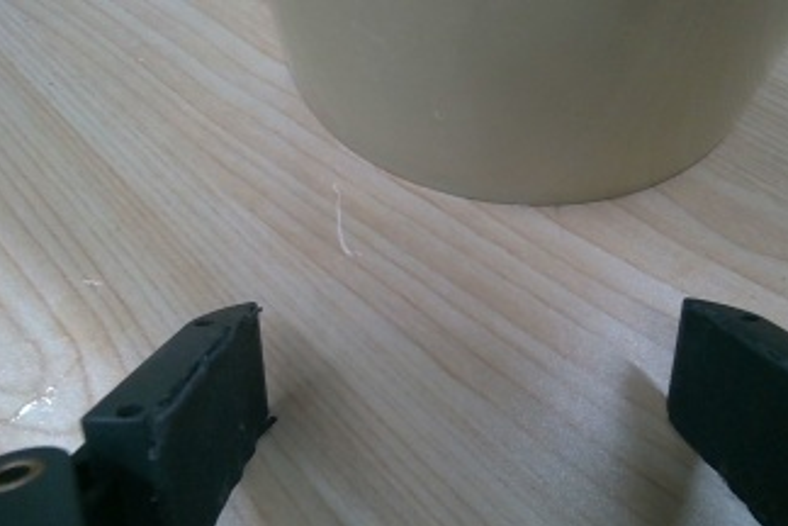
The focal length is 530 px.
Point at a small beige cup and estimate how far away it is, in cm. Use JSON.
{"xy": [538, 103], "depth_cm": 10.1}
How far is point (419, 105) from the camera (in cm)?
10.9
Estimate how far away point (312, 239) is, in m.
0.121
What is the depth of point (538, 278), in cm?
11.6
